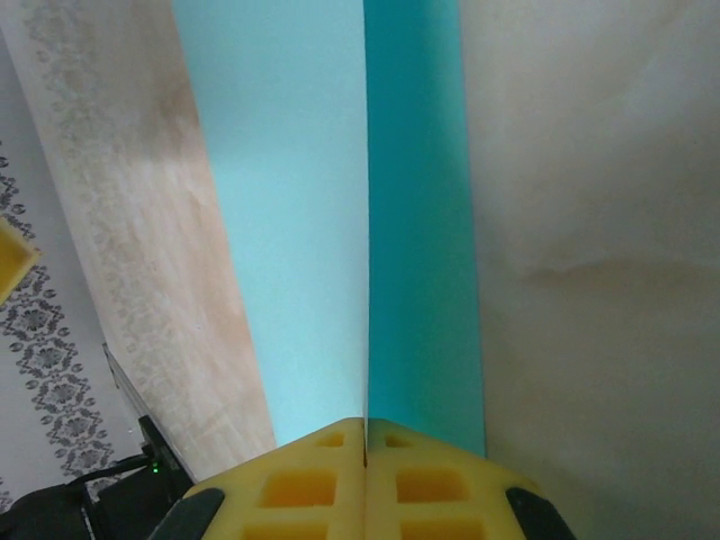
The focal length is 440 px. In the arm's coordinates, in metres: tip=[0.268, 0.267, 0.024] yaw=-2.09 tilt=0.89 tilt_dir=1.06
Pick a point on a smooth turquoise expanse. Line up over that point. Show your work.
Smooth turquoise expanse: pixel (425, 381)
Going straight down, the gripper lands at: (397, 420)
Gap right in the picture ≈ 0.006 m
Gap up in the picture ≈ 0.014 m
Picture right, in the arm's axes = (cos(yaw), sin(yaw)) = (cos(-2.09), sin(-2.09)) = (-0.496, -0.868)
Picture up, in the arm's axes = (-sin(yaw), cos(yaw)) = (0.868, -0.496)
Move = gap right × picture right + gap up × picture up = 0.006 × (-0.496, -0.868) + 0.014 × (0.868, -0.496) = (0.009, -0.012) m
New position = tip + move = (0.268, 0.267) + (0.009, -0.012) = (0.277, 0.255) m
Distance to move = √(0.009² + (-0.012)²) = 0.015 m
Lined up before moving (within 0.02 m)? 0.015 < 0.02, so yes
